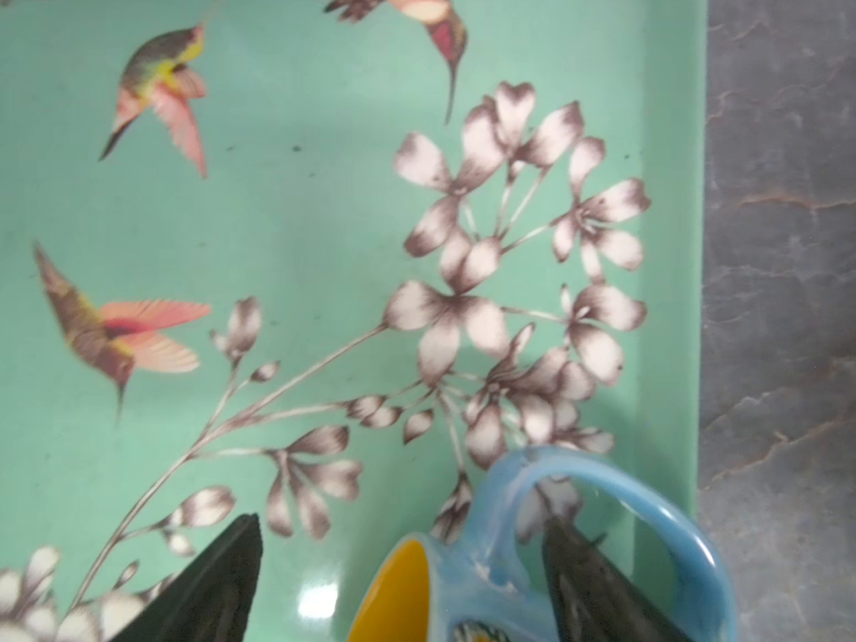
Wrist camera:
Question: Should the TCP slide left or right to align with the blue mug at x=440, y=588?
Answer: Right

